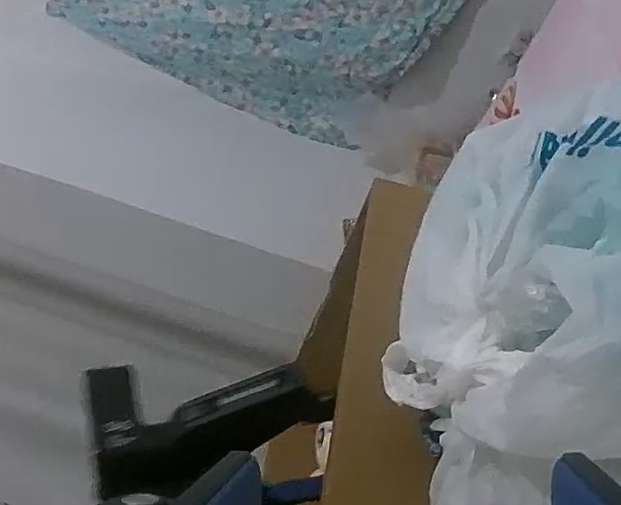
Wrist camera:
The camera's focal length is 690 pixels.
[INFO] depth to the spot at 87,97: 2.1 meters.
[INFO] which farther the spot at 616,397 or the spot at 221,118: The spot at 221,118.
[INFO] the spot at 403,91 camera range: 2.0 meters.
